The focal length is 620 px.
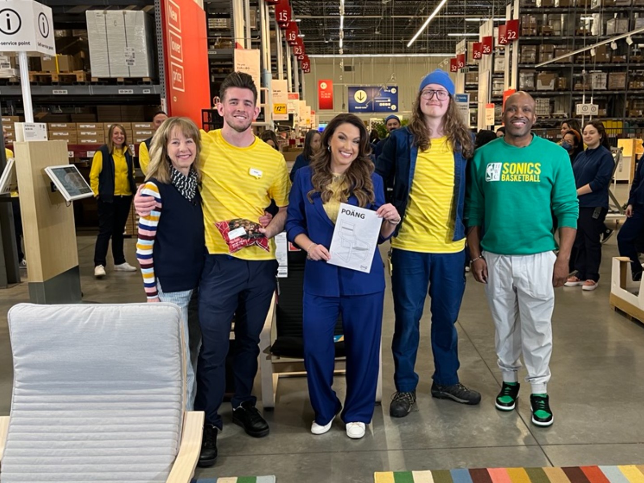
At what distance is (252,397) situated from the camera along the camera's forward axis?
10.3ft

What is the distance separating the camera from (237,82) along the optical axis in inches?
103

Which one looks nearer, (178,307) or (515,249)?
(178,307)

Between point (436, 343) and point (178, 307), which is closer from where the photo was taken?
point (178, 307)

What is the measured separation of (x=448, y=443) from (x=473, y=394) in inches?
19.4

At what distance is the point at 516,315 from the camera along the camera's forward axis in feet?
10.2

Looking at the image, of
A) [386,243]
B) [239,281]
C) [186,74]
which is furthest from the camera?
[386,243]

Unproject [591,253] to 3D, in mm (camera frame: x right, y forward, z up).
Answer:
(2553, 5728, -116)

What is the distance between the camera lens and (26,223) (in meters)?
4.72

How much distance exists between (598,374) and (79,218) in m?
8.53

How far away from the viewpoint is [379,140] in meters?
8.72

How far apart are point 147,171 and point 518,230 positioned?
1697 mm

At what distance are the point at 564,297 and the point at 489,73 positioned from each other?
12.0 metres

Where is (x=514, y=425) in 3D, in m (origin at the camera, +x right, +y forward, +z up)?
(0.97, 3.07, -0.93)

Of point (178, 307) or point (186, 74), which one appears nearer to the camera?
point (178, 307)

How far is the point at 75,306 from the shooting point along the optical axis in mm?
1980

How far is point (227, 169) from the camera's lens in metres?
2.66

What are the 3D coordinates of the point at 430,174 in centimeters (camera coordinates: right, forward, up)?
(52, 295, 32)

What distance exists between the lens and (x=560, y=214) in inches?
114

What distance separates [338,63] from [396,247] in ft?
108

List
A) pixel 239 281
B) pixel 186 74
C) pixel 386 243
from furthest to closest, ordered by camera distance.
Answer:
pixel 386 243
pixel 186 74
pixel 239 281

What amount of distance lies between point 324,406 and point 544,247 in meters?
1.30

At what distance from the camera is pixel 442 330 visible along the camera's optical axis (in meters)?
3.16
